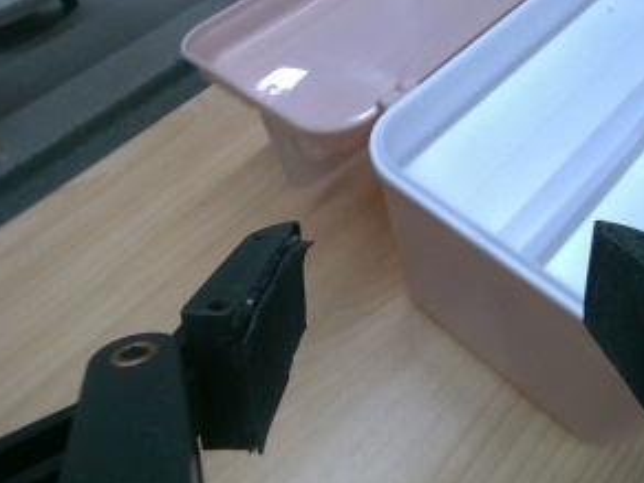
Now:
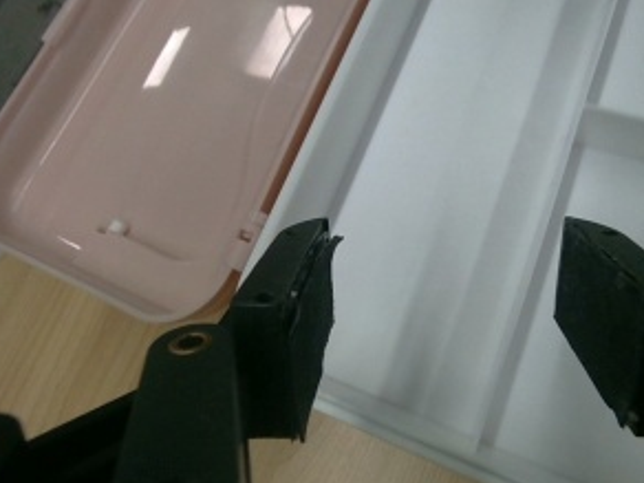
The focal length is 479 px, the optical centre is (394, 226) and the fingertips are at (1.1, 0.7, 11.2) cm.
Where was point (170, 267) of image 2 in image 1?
[315, 115]
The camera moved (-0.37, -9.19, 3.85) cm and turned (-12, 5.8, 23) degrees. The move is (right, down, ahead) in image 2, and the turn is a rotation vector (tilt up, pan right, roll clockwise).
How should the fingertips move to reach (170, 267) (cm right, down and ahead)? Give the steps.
Same point in image 1: (315, 115)
Lens distortion: small
Corrected for the turn = (315, 115) rotated by (12, -5.8, -23) degrees = (196, 55)
Parallax in y = 55 - 267 = -212 px
Pixels from centre = 55 - 226 = -171 px
Depth = (focal length × move down - pixels from centre × move ahead) / parallax = (479 × (-9.19) - (-171) × 3.85) / (-212) = (-4402.01 - (-658.35)) / (-212) = -3743.66 / (-212) = 17.7 cm
Right of the camera = (x - centre x) × depth / focal length = (170 - 394) × 17.7 / 479 = -8.3 cm
Down from the camera = (y - centre y) × depth / focal length = (267 - 226) × 17.7 / 479 = 1.5 cm
From the fingertips = (right, down, depth) - fingertips = (-8.3, 1.5, 17.7) - (1.1, 0.7, 11.2) = (-9.4, 0.8, 6.5) cm
Between the fingers? no
